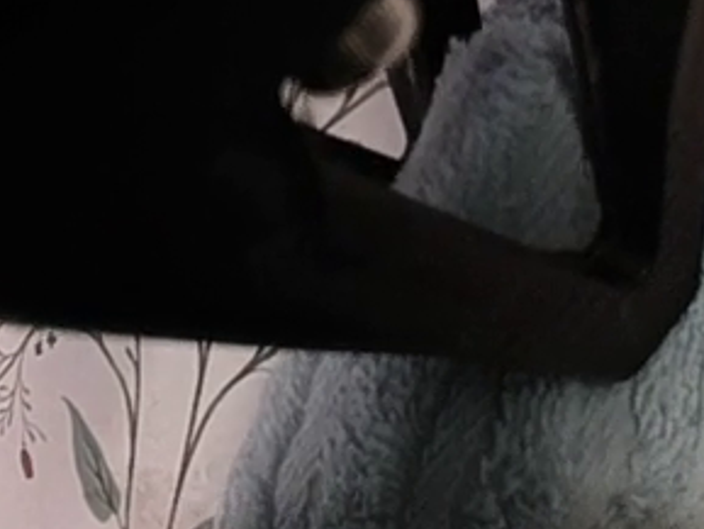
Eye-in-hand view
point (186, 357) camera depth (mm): 171
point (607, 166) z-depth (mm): 77
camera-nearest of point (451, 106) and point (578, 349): point (578, 349)
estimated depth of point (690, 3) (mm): 59
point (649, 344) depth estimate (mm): 89
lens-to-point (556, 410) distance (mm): 97
